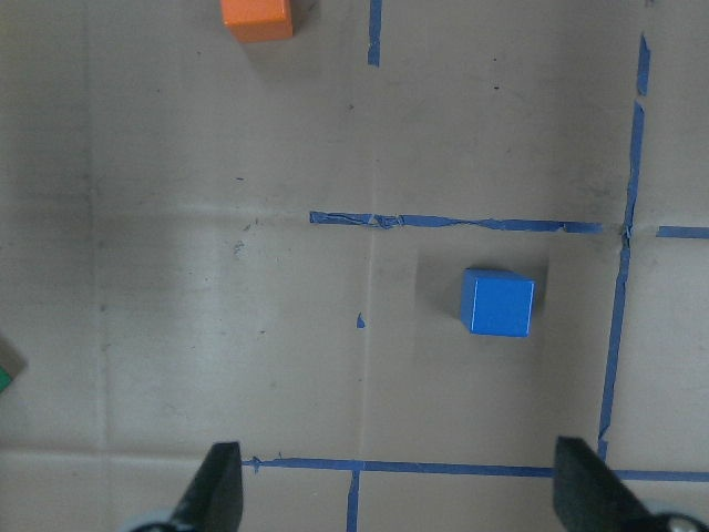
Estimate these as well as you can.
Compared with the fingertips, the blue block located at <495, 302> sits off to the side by 102 mm to the right.
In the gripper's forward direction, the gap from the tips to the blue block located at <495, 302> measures 269 mm.
